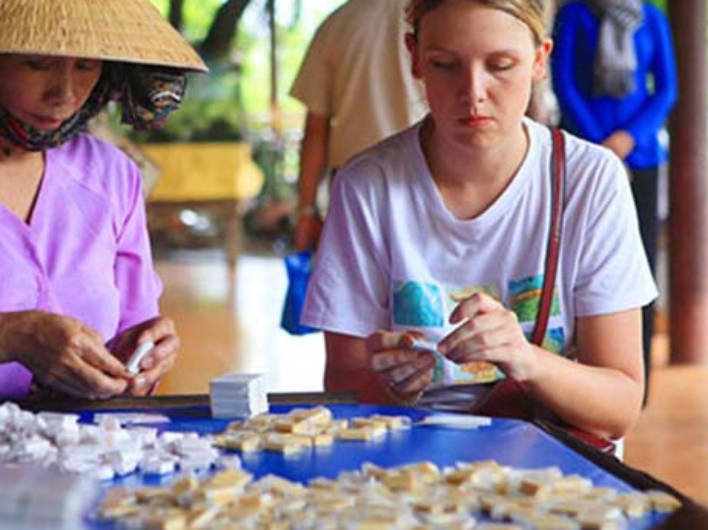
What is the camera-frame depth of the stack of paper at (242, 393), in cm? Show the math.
Opposite edges: (208, 396), (268, 396)
True size parallel to the image plane ≈ 7.9 cm
Size in the image = 268 - 208 = 60 px
Focal length ≈ 1550 px
Depth = focal length * true size / size in the image = 1550 * 7.9 / 60 = 204.1 cm
